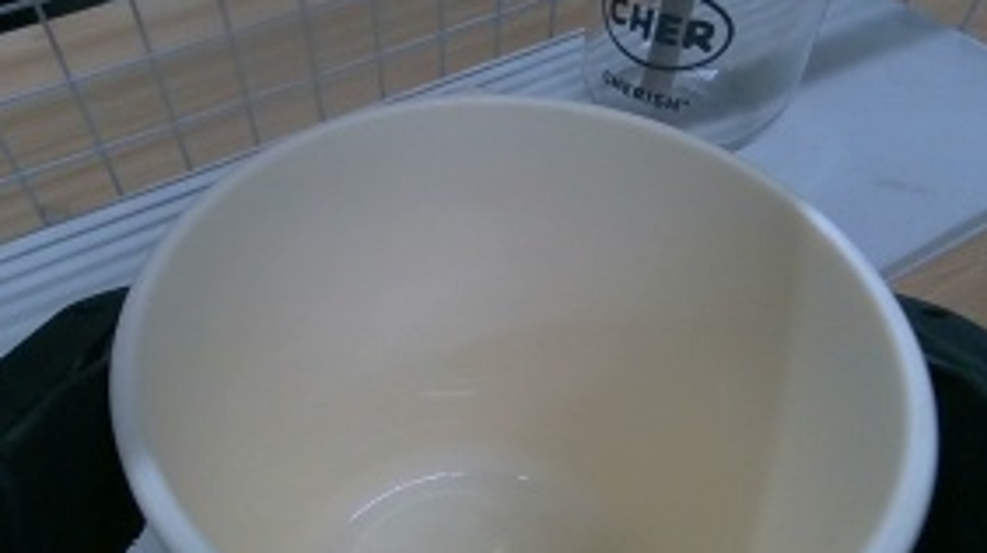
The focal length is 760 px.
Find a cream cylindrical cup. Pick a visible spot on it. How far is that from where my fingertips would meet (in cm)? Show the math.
Where the fingertips would meet: pixel (481, 327), depth ≈ 11.4 cm
Cream cylindrical cup: pixel (523, 390), depth ≈ 13.3 cm
Ahead = object depth - fingertip depth = 13.3 - 11.4 = 1.9 cm
Right of the fingertips ≈ 0.9 cm
Down from the fingertips ≈ 1.2 cm
Straight-line distance = √(ahead² + right² + down²) = √(1.9² + 0.9² + 1.2²) = 2.4 cm
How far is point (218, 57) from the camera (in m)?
0.330
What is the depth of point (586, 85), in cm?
26.6
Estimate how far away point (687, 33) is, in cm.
21.7
